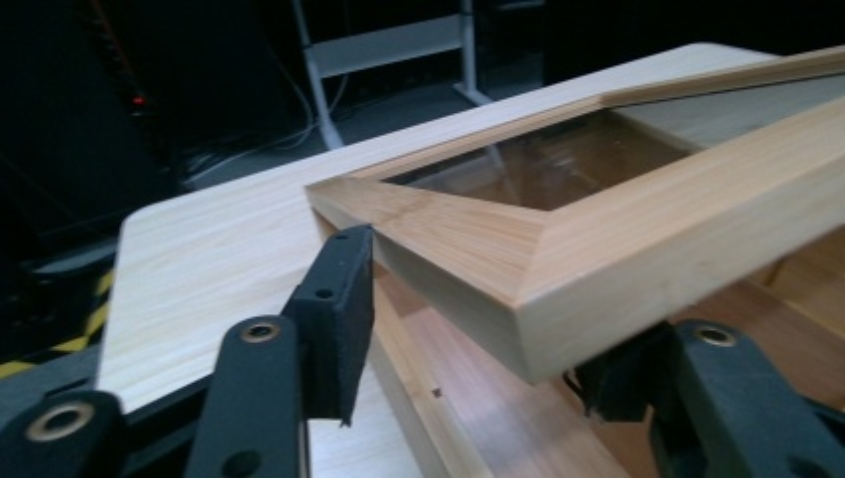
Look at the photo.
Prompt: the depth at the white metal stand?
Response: 197.0 centimetres

